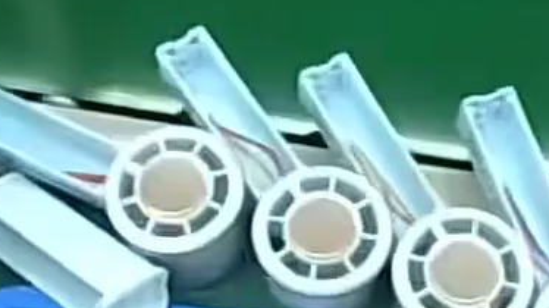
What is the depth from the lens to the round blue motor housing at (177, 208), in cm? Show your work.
Edge pixels: (178, 126), (179, 288)
Physical size across the view: about 7.1 cm
Size in pixels = sqrt((179 - 178)^2 + (288 - 126)^2) = 162 px
Focal length: about 1030 px
Distance from the camera = focal length * physical size / size in pixels = 1030 * 7.1 / 162 = 45.1 cm
